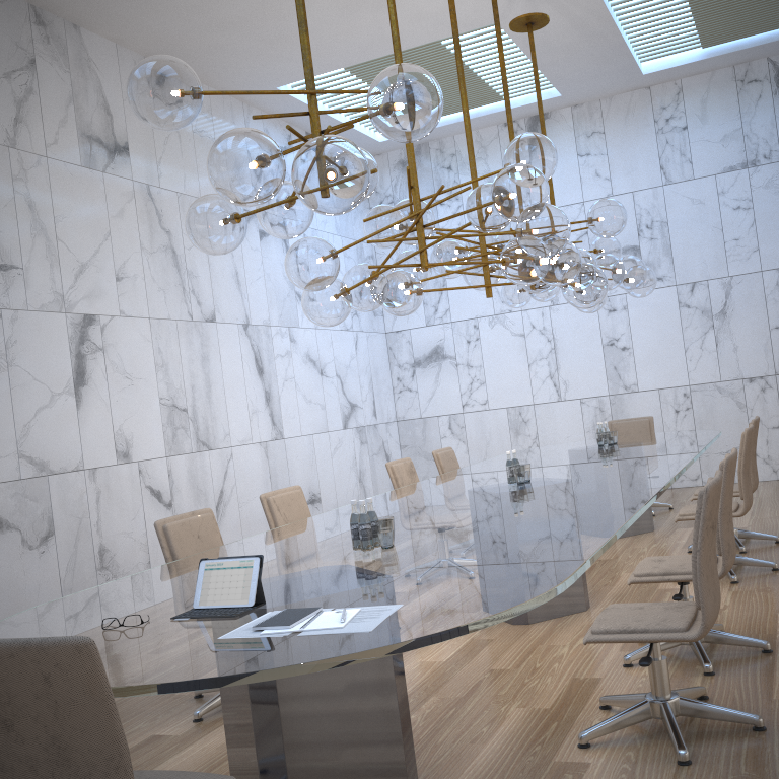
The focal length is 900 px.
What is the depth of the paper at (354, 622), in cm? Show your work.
Endpoints: (299, 634), (401, 606)
Real size: about 30.0 cm
Apparent size = sqrt((401 - 299)^2 + (634 - 606)^2) = 106 px
Distance from the camera = focal length * real size / apparent size = 900 * 30.0 / 106 = 254.7 cm
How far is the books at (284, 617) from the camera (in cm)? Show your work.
Endpoints: (255, 628), (321, 609)
Real size: about 20.1 cm
Apparent size = sqrt((321 - 255)^2 + (628 - 609)^2) = 69 px
Distance from the camera = focal length * real size / apparent size = 900 * 20.1 / 69 = 262.2 cm
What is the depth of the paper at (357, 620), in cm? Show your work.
Endpoints: (299, 634), (401, 606)
Real size: about 30.1 cm
Apparent size = sqrt((401 - 299)^2 + (634 - 606)^2) = 106 px
Distance from the camera = focal length * real size / apparent size = 900 * 30.1 / 106 = 255.6 cm
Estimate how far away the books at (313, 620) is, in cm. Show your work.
Endpoints: (254, 627), (357, 613)
Real size: about 29.8 cm
Apparent size = sqrt((357 - 254)^2 + (627 - 613)^2) = 104 px
Distance from the camera = focal length * real size / apparent size = 900 * 29.8 / 104 = 257.9 cm
